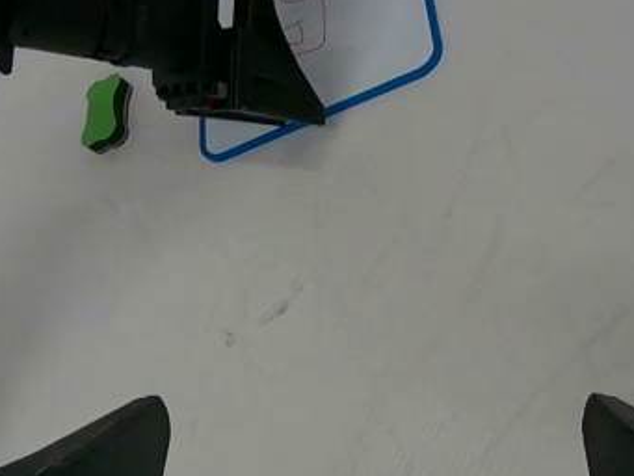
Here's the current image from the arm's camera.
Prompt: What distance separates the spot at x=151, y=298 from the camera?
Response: Around 573 millimeters.

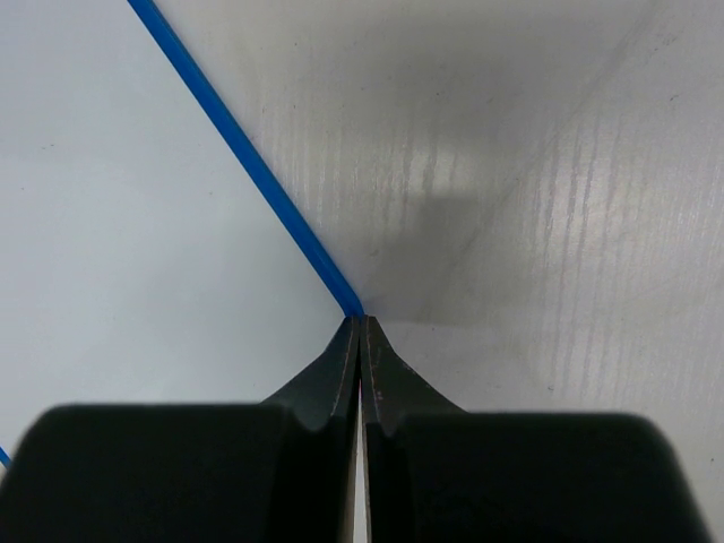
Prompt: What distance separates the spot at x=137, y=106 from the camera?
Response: Around 160 millimeters.

